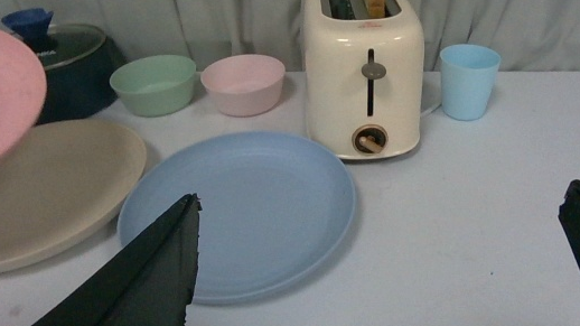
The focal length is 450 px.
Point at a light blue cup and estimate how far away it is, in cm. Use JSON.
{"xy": [468, 81], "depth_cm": 55.9}
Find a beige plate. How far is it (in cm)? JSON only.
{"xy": [46, 186], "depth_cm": 49.1}
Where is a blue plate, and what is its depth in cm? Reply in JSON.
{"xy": [242, 210], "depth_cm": 45.4}
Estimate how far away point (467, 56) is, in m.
0.608
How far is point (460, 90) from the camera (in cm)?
57.0
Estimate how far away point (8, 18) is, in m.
0.591
